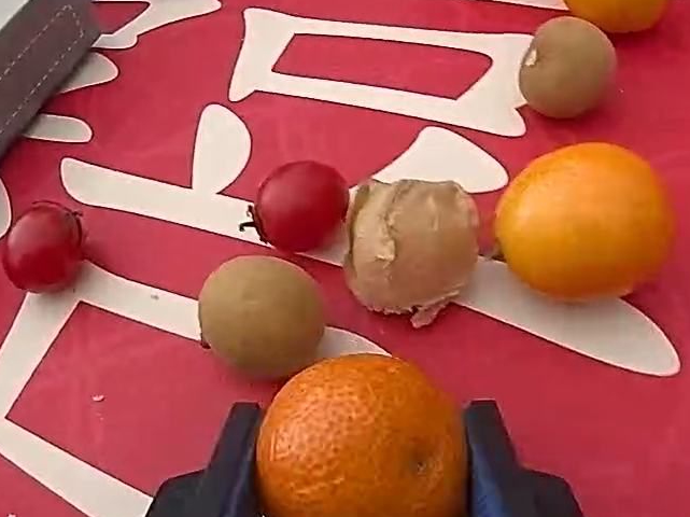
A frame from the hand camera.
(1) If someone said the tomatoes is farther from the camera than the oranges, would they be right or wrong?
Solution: right
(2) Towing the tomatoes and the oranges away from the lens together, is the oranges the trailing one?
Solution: yes
